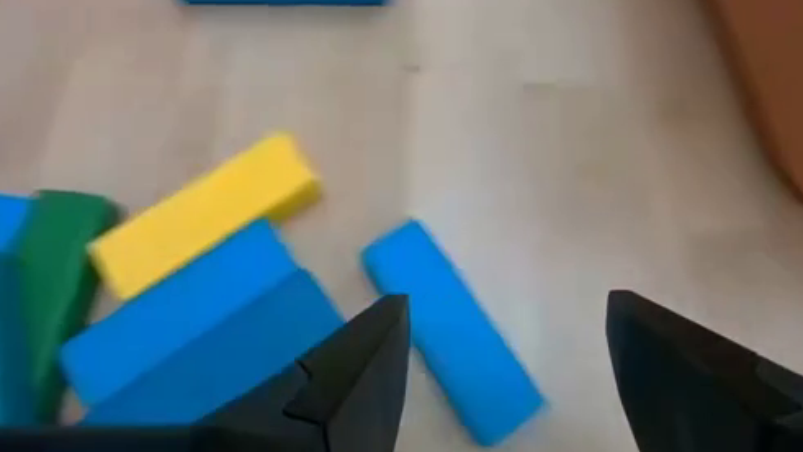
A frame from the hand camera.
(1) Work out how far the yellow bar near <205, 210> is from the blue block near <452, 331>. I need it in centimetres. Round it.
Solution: It's about 9 cm.
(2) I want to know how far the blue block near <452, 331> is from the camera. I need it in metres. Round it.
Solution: It's roughly 0.17 m from the lens.
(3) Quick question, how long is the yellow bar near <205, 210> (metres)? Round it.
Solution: About 0.08 m, I think.
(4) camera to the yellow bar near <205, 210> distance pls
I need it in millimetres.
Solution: That's 181 mm.
